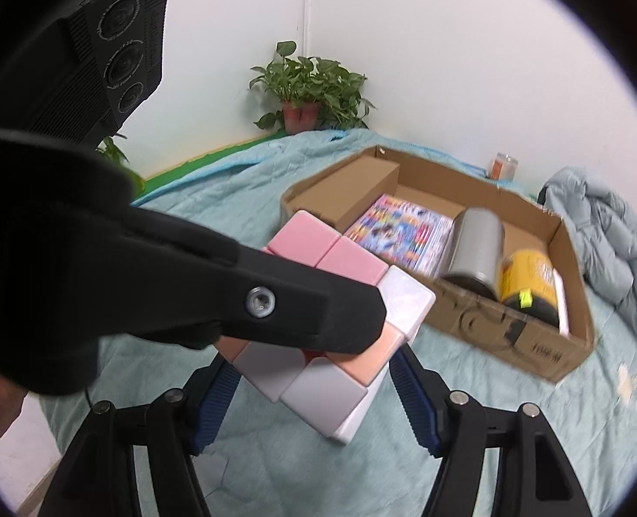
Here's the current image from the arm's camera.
Does the potted plant at x=304, y=88 appear closer to the camera than the spot at pixel x=515, y=305 in this picture? Answer: no
How far is the spot at pixel x=178, y=411 to the spot at pixel x=474, y=228? Answer: 0.320 m
Calculate the distance from the potted plant at x=304, y=88 to the cube at x=335, y=374. Answer: 0.880 m
How far does the spot at pixel x=148, y=181 lie from the point of view of this shot? Answer: 0.656 m
Okay, how far behind the spot at pixel x=368, y=467 does the spot at pixel x=436, y=235 sit? Answer: 0.176 m
Of the cube at x=335, y=374 and the spot at pixel x=429, y=240, which has the smaller depth? Answer: the cube at x=335, y=374
distance from camera to the spot at pixel x=178, y=411? Answer: 0.064 m
Distance between the spot at pixel x=429, y=240 and the spot at pixel x=148, y=181 please Answer: 0.760 m
